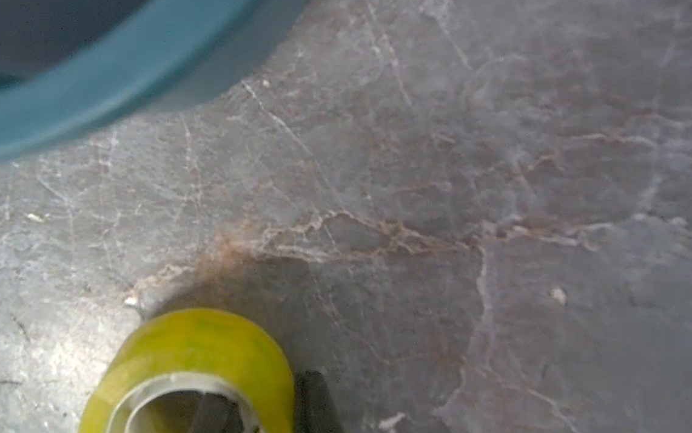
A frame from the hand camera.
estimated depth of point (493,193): 11 cm
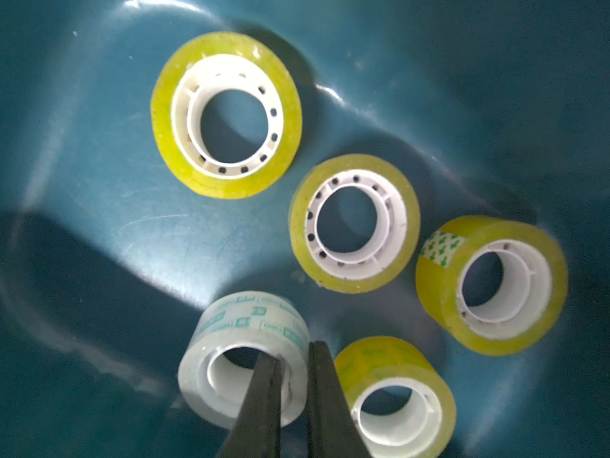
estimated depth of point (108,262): 10 cm
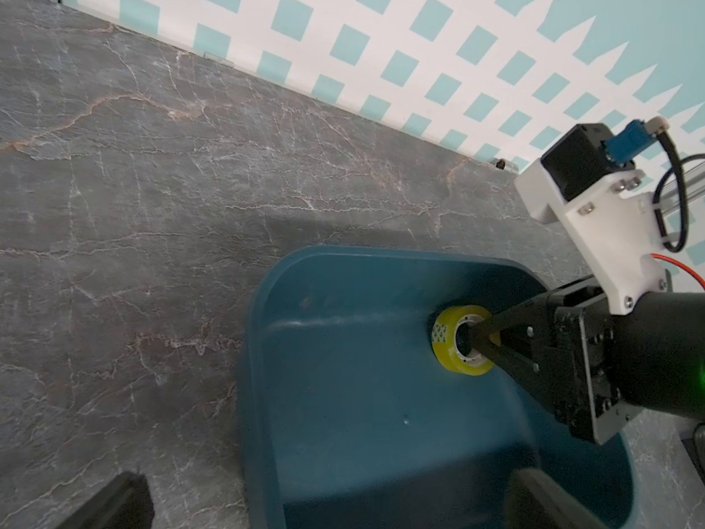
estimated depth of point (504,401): 31 cm
